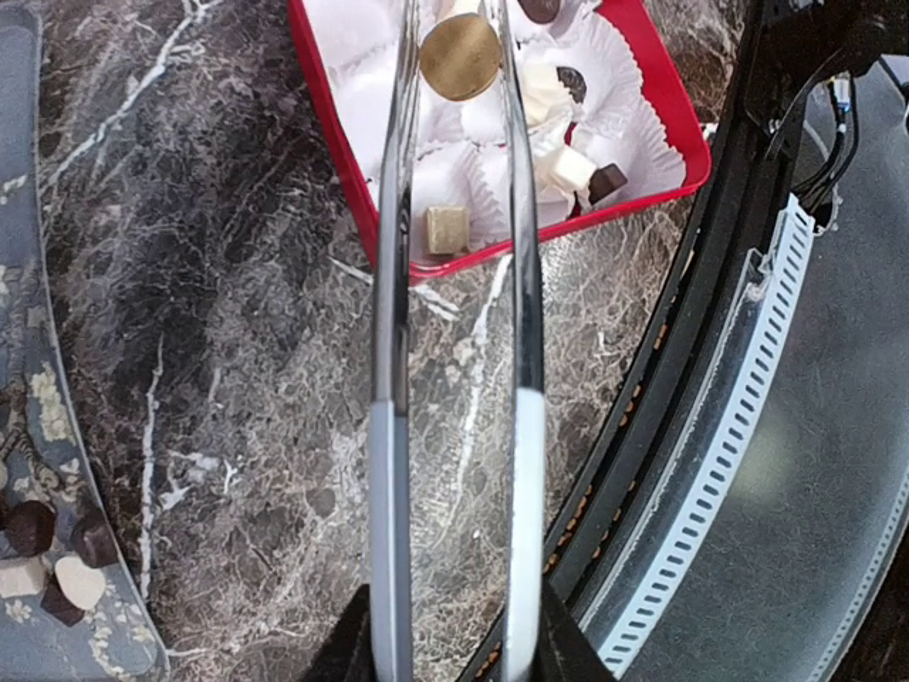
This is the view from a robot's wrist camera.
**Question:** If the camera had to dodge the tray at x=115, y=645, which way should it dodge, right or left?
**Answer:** right

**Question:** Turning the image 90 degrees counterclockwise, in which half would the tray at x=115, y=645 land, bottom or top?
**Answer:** bottom

